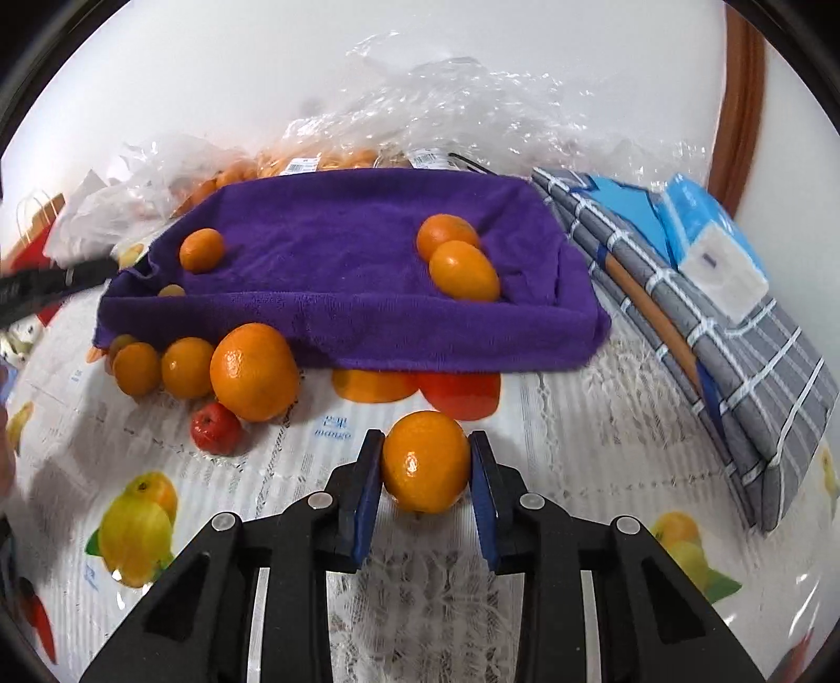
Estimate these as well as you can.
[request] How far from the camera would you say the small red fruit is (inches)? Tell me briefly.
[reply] 4.5 inches from the camera.
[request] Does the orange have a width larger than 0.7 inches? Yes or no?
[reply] yes
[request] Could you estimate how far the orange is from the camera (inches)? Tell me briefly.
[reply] The camera is 3.7 inches from the orange.
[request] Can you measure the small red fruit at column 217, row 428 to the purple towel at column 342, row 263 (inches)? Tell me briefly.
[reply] That's roughly 5.5 inches.
